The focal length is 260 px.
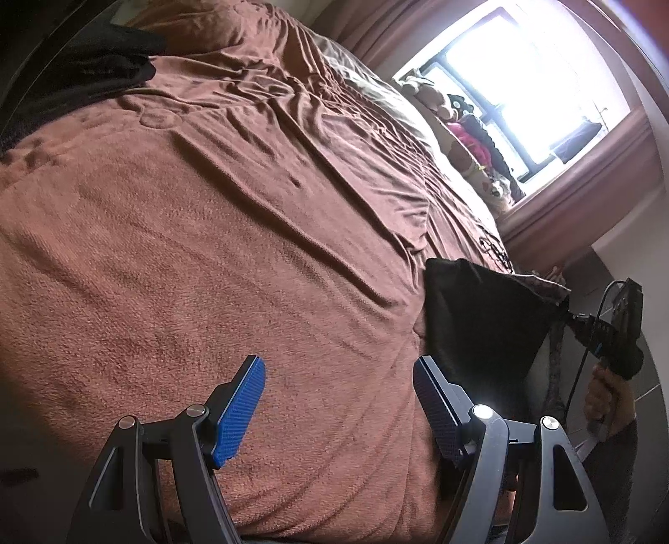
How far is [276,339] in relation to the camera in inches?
5.85

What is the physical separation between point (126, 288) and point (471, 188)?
1639mm

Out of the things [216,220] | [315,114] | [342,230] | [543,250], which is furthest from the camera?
[543,250]

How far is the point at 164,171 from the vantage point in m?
0.15

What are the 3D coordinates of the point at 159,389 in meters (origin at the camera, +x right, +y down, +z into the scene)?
(-0.081, 0.046, 0.091)

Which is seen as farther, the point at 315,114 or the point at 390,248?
the point at 315,114

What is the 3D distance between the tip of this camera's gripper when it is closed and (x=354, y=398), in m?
0.05

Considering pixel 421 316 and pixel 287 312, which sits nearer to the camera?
pixel 287 312

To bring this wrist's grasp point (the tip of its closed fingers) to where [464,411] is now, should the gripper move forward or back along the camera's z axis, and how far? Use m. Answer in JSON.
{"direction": "back", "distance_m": 0.059}

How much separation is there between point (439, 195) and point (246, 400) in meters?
0.70

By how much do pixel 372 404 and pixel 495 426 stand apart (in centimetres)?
11.7

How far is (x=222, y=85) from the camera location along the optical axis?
272 millimetres

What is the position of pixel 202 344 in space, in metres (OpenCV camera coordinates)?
(-0.069, 0.029, 0.118)

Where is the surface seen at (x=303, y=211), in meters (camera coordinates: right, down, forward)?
(-0.030, -0.073, 0.233)

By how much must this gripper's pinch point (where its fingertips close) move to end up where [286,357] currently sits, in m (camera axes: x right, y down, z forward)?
(-0.029, 0.006, 0.016)

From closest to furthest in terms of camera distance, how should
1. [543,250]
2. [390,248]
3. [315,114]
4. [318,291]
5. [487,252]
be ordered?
1. [318,291]
2. [390,248]
3. [315,114]
4. [487,252]
5. [543,250]

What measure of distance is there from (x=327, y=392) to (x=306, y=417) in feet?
0.07

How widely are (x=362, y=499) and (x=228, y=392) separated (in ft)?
0.37

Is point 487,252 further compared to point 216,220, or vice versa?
point 487,252

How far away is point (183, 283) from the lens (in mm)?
127

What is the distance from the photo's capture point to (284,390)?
0.439 feet

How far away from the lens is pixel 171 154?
0.537ft

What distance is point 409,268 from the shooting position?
31.3 cm

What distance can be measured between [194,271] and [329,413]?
0.383ft

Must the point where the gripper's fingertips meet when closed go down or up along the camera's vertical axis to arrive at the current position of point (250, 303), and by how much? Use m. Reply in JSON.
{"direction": "up", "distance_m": 0.026}

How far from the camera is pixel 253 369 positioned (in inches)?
3.81

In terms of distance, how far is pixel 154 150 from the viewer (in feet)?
0.51
